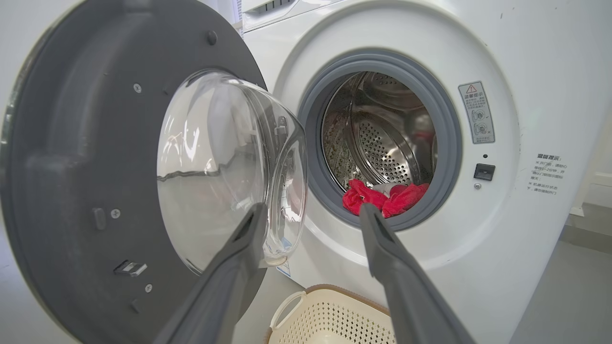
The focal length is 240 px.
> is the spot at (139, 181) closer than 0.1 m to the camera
no
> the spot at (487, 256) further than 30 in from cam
no
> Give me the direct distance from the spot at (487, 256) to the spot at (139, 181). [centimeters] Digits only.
44.2
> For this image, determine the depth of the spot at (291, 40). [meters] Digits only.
0.453
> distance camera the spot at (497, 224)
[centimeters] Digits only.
31.1
